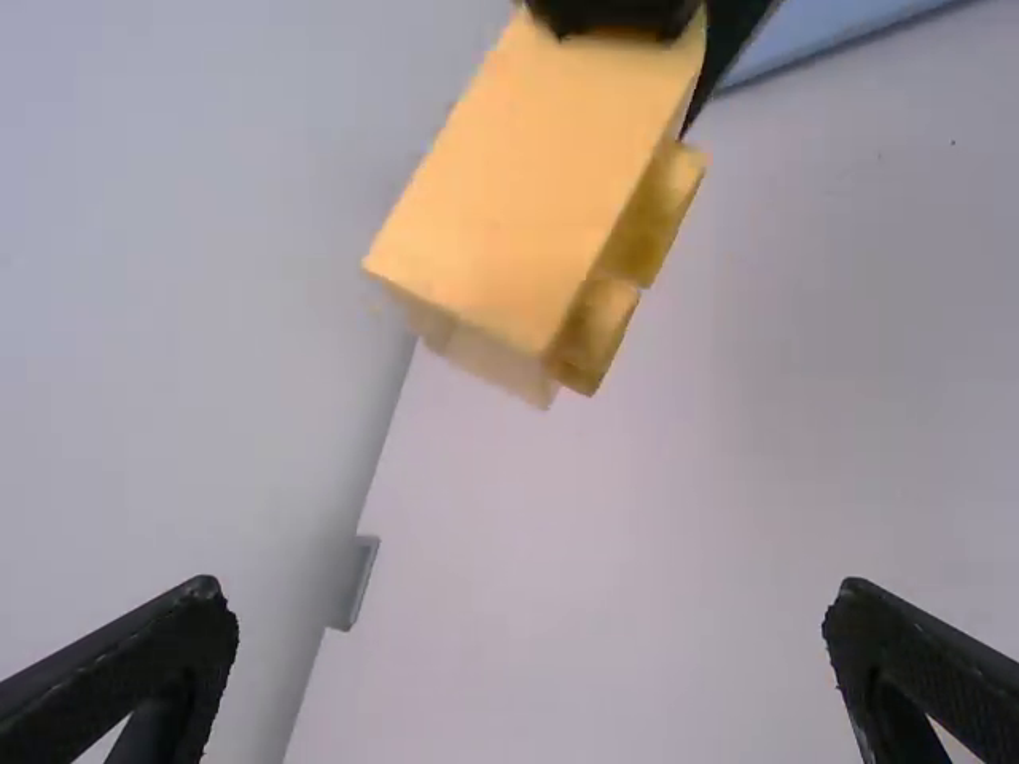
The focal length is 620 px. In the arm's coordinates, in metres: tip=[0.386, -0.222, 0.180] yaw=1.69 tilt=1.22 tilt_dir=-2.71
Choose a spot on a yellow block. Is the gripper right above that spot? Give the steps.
Yellow block: at (543, 207)
Where the gripper would land: (893, 750)
Gap right in the picture ≈ 0.040 m (measured in the arm's xy plane; from this camera angle, the point appears left of the landing spot)
Gap up in the picture ≈ 0.017 m
Picture right, in the arm's axes = (cos(yaw), sin(yaw)) = (cos(1.69), sin(1.69)) = (-0.119, 0.993)
Picture up, in the arm's axes = (-sin(yaw), cos(yaw)) = (-0.993, -0.119)
Move = gap right × picture right + gap up × picture up = 0.040 × (-0.119, 0.993) + 0.017 × (-0.993, -0.119) = (-0.022, 0.038) m
Target = tip + move = (0.386, -0.222) + (-0.022, 0.038) = (0.364, -0.184) m
Length of the move = √((-0.022)² + 0.038²) = 0.044 m
Lined up (within 0.02 m)? 0.044 ≥ 0.02, so no
